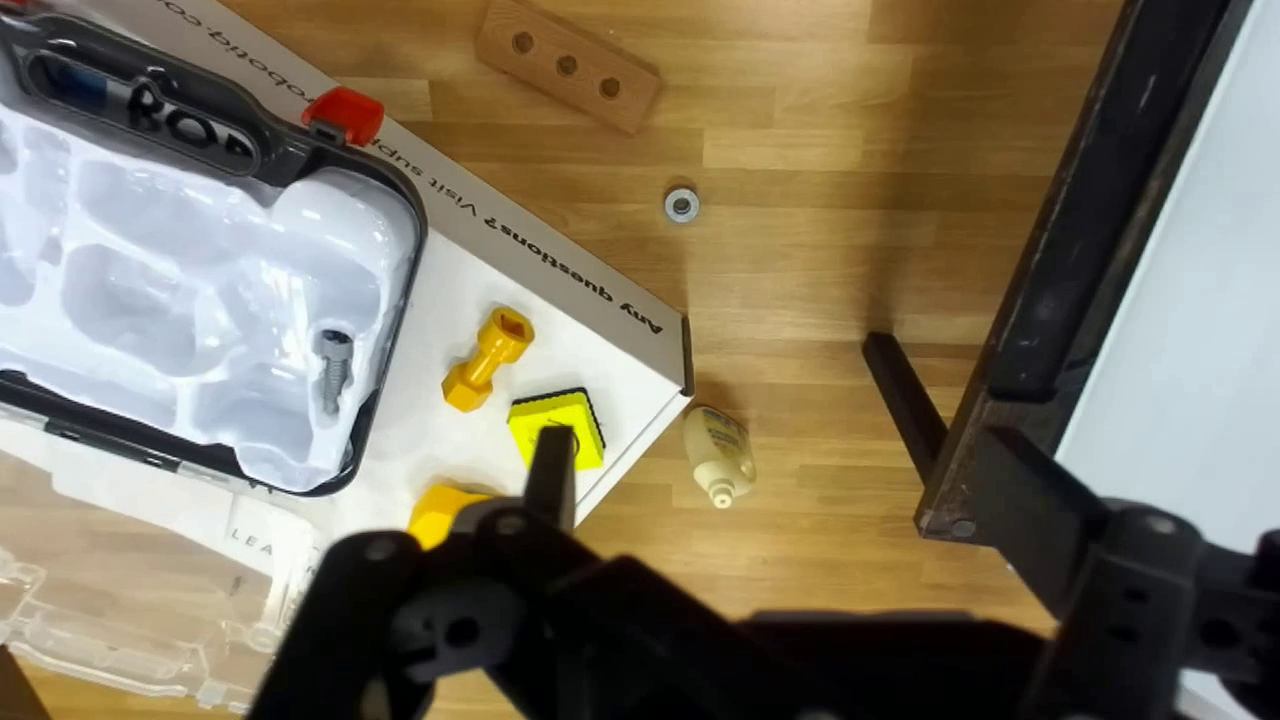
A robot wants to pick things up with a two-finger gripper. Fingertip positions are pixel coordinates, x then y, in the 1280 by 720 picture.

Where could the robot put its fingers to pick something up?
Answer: [[460, 339], [515, 372]]

